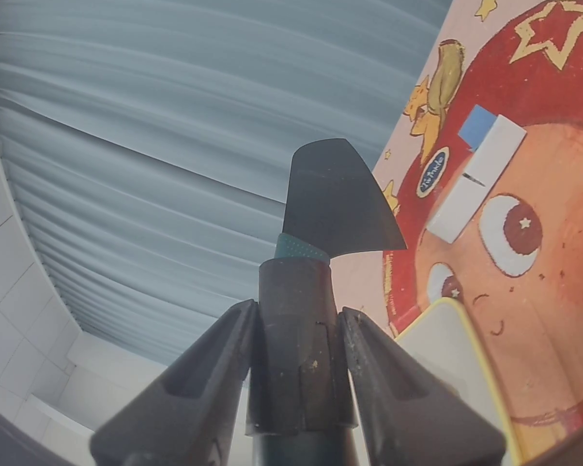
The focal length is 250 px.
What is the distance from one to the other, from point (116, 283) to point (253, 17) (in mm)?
1972

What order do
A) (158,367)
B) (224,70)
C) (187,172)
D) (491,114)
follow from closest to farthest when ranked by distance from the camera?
(491,114) < (224,70) < (187,172) < (158,367)

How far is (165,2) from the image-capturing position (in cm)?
56.4

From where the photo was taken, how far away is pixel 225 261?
138.1 centimetres

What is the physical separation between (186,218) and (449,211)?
3.918ft

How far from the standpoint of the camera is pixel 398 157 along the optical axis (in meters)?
0.351

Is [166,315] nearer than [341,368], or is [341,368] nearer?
[341,368]

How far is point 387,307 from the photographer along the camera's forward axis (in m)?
0.294

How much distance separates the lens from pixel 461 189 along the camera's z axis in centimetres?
18.3

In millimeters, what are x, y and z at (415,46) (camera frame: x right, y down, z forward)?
(413, -595, 618)

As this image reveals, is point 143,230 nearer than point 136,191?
No

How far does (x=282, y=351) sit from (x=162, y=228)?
136.8 cm

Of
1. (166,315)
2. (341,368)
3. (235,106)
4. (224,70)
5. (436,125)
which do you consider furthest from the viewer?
(166,315)

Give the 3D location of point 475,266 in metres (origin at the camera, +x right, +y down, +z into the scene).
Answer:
(0.148, 0.033, 0.177)

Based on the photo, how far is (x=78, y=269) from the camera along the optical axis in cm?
171.0

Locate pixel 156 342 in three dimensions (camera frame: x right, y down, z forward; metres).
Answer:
(-1.361, 1.158, 2.362)

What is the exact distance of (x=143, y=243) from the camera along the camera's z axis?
135.8 centimetres

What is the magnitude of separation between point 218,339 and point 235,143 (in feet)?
3.091

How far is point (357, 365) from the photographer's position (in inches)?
2.72

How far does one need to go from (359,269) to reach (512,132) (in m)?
0.296

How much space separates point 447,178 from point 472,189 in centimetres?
5.9

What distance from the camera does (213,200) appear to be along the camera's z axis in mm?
1083

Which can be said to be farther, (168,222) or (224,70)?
(168,222)
